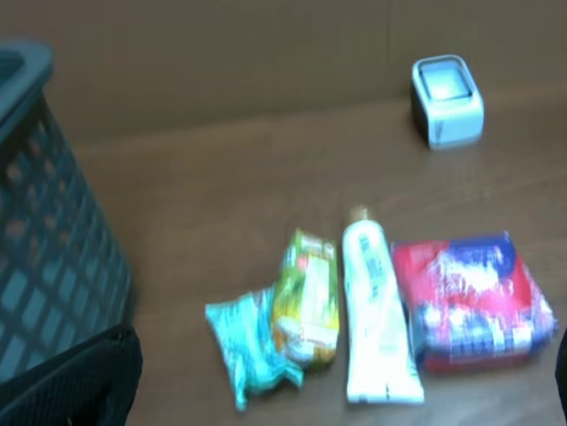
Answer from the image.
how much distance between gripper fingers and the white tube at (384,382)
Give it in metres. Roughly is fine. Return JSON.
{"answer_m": 0.30}
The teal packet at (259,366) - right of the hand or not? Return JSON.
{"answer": false}
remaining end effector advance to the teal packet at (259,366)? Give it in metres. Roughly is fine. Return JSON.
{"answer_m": 0.19}
